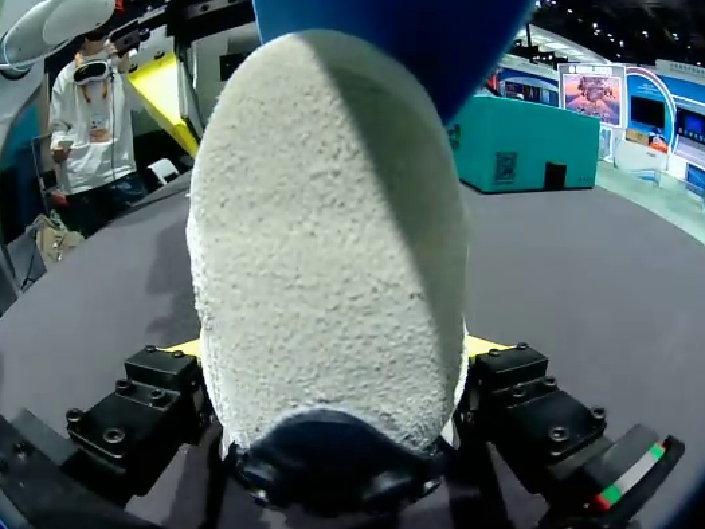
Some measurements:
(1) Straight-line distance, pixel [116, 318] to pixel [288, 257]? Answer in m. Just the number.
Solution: 0.206
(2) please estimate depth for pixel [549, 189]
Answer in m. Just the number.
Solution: 0.378
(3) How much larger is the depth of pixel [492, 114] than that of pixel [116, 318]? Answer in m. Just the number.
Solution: 0.150
